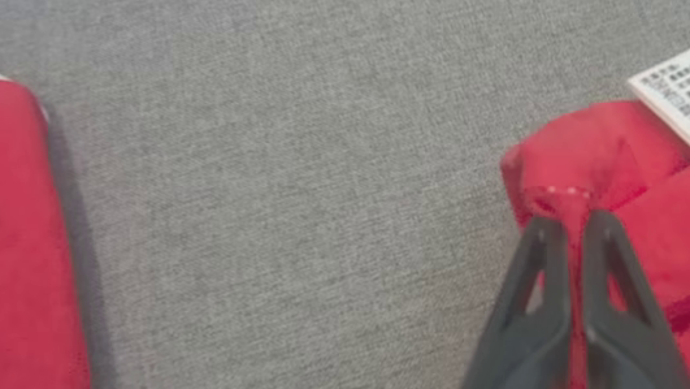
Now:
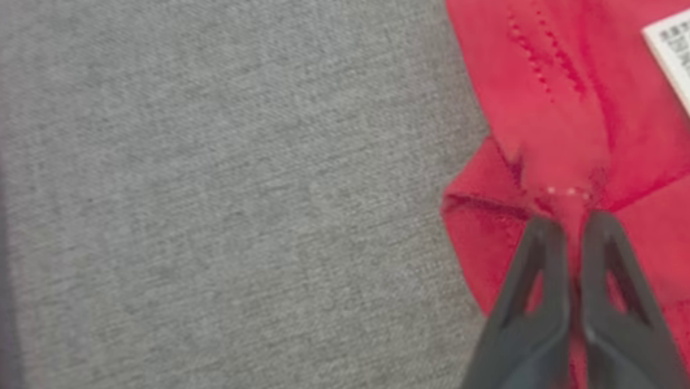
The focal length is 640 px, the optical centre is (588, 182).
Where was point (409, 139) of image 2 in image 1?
[470, 343]
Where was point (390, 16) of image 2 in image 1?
[454, 232]
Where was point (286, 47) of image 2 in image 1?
[366, 261]
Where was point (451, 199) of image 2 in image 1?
out of view
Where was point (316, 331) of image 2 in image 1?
out of view
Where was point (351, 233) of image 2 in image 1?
out of view
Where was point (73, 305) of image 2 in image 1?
out of view
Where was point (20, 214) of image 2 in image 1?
out of view
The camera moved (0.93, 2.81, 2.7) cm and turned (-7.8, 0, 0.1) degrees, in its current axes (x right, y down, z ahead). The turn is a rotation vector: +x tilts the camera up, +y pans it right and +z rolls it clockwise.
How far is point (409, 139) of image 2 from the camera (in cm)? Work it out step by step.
In image 1: (470, 343)
Lens distortion: small
Without the rotation = (470, 343) rotated by (7.8, 0, -0.1) degrees = (473, 253)
Parallax in y = 253 - 139 = 114 px
Pixels from centre = 253 - 182 = 71 px
Depth = (focal length * move down - pixels from centre * move ahead) / parallax = (640 * 2.81 - 71 * 2.7) / 114 = (1798.4 - 191.7) / 114 = 1606.7 / 114 = 14.1 cm
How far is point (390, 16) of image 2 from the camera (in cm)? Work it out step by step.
In image 1: (454, 232)
Lens distortion: small
Without the rotation = (454, 232) rotated by (7.8, 0, -0.1) degrees = (454, 145)
Parallax in y = 145 - 16 = 129 px
Pixels from centre = 145 - 182 = -37 px
Depth = (focal length * move down - pixels from centre * move ahead) / parallax = (640 * 2.81 - (-37) * 2.7) / 129 = (1798.4 - (-99.9)) / 129 = 1898.3 / 129 = 14.7 cm
